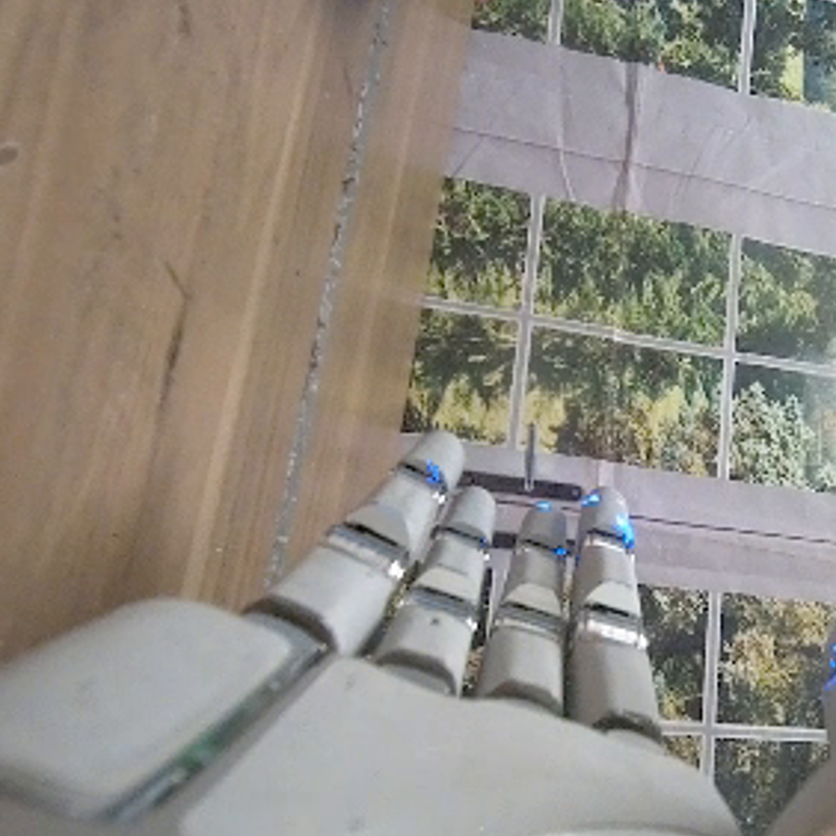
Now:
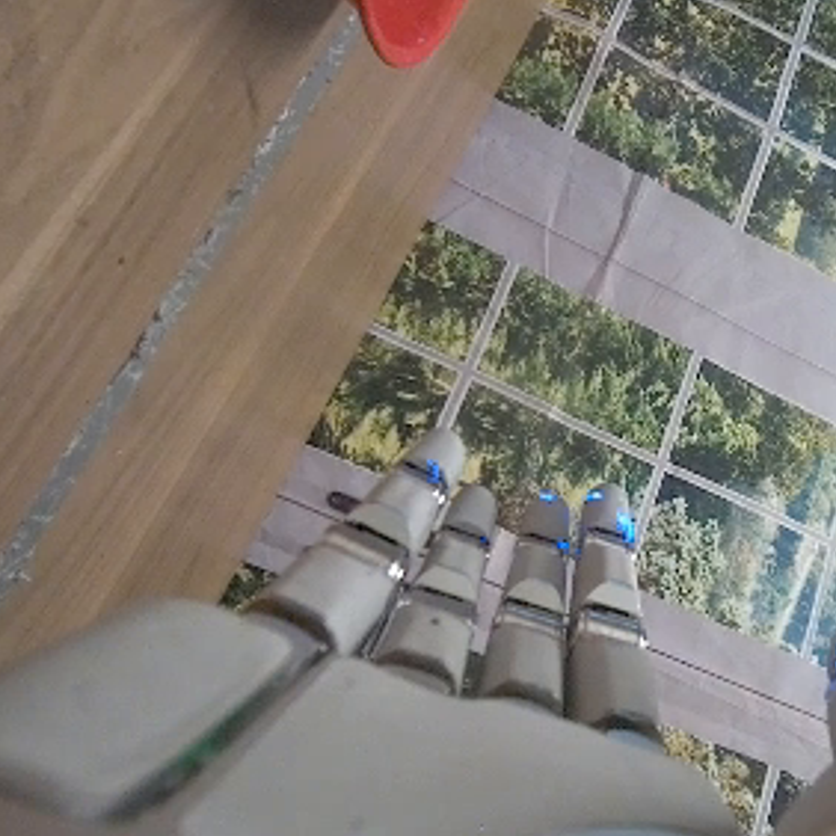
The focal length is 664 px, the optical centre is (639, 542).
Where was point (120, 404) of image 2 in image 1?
[308, 418]
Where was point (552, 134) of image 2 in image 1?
[537, 50]
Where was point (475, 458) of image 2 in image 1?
[556, 401]
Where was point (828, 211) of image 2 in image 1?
[828, 47]
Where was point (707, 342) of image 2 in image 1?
[742, 220]
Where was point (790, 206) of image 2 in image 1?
[788, 52]
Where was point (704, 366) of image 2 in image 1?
[745, 245]
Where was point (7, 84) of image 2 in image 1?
[228, 110]
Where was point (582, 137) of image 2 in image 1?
[568, 43]
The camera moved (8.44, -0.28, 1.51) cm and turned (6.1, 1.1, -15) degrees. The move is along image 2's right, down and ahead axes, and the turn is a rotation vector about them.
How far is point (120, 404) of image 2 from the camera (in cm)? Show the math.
Same point in image 1: (308, 418)
Lens distortion: small, but non-square pixels can throw off triangulation
Depth ≈ 28.9 cm
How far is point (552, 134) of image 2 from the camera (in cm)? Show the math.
Same point in image 1: (537, 50)
Lens distortion: small, but non-square pixels can throw off triangulation
Depth ≈ 66.6 cm
